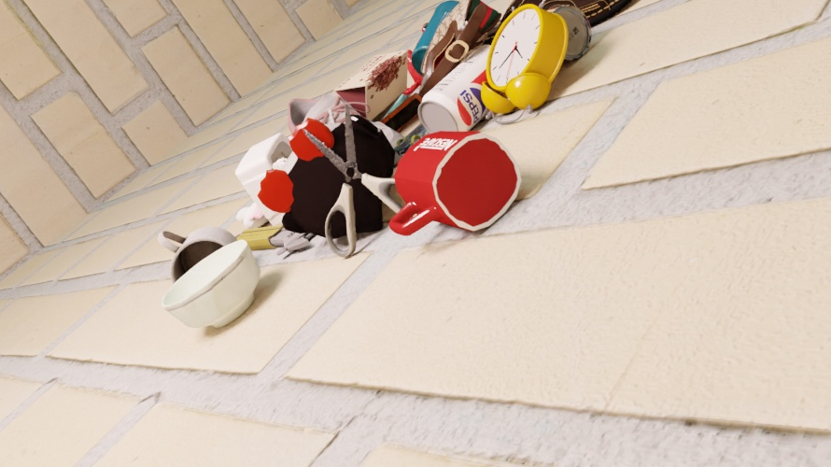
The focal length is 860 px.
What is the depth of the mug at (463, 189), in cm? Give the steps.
Edges: (394, 183), (520, 183)
Actual span across the view ≈ 11.9 cm
Span in the image = 520 - 394 = 126 px
Depth = focal length · actual span / span in the image = 860 · 11.9 / 126 = 81.2 cm
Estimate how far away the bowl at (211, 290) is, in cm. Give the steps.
Edges: (170, 314), (252, 251)
Actual span across the view ≈ 11.8 cm
Span in the image = √((252 - 170)² + (314 - 251)²) = 103 px
Depth = focal length · actual span / span in the image = 860 · 11.8 / 103 = 98.5 cm
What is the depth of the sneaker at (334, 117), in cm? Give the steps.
Edges: (288, 120), (402, 135)
Actual span across the view ≈ 16.1 cm
Span in the image = √((402 - 288)² + (135 - 120)²) = 115 px
Depth = focal length · actual span / span in the image = 860 · 16.1 / 115 = 120.4 cm
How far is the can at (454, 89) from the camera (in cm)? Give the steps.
Edges: (470, 52), (470, 130)
Actual span across the view ≈ 9.8 cm
Span in the image = 130 - 52 = 78 px
Depth = focal length · actual span / span in the image = 860 · 9.8 / 78 = 108.1 cm
